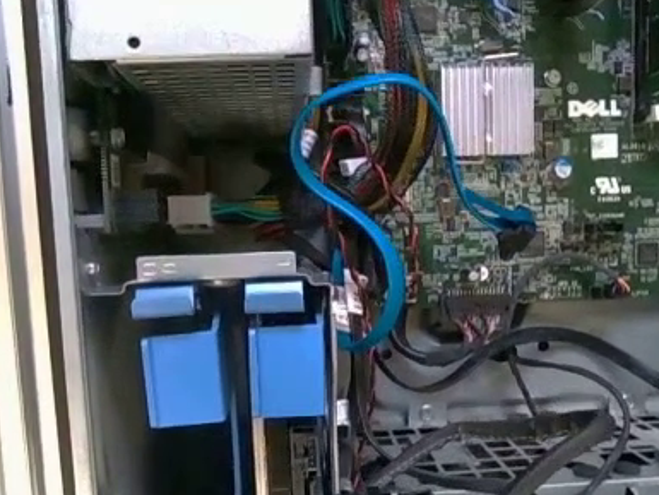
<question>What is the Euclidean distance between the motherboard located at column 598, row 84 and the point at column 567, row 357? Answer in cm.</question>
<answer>13.6 centimetres.</answer>
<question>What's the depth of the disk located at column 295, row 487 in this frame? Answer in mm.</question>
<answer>196 millimetres.</answer>
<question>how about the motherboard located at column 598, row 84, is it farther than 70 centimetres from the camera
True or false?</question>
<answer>False.</answer>
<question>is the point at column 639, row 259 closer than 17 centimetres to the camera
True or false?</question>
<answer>False.</answer>
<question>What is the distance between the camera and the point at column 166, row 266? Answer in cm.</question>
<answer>18.8 centimetres.</answer>
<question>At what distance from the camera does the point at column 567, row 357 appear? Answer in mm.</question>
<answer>350 millimetres.</answer>
